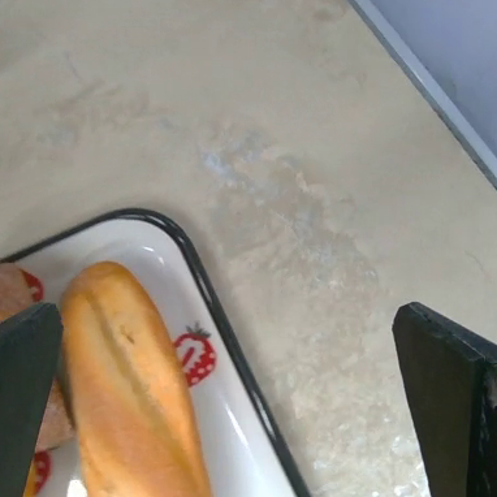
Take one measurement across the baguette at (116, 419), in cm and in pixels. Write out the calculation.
Real size ≈ 6.3 cm
Edge pixels: (75, 428), (191, 403)
Size in pixels = √((191 - 75)² + (428 - 403)²) = 119 px
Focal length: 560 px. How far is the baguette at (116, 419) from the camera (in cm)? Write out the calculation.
Distance = focal length · real size / size in pixels = 560 · 6.3 / 119 = 29.6 cm
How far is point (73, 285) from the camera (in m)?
0.328
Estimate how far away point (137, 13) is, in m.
0.408
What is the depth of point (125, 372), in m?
0.304
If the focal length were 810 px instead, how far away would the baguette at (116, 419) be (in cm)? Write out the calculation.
Distance = focal length · real size / size in pixels = 810 · 6.3 / 119 = 42.9 cm
